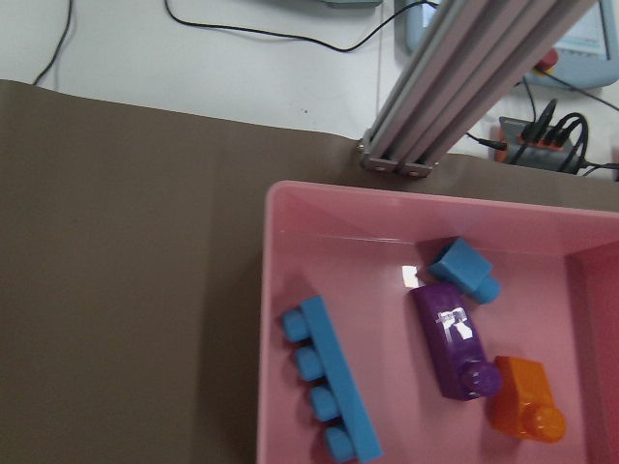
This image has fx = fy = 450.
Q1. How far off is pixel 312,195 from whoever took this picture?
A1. 0.320 m

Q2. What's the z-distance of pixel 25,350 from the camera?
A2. 0.351 m

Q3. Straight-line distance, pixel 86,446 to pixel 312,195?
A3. 0.256 m

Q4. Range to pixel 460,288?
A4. 0.390 m

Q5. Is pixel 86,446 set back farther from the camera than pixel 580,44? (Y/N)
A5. N

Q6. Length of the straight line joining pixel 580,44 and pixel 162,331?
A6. 0.638 m

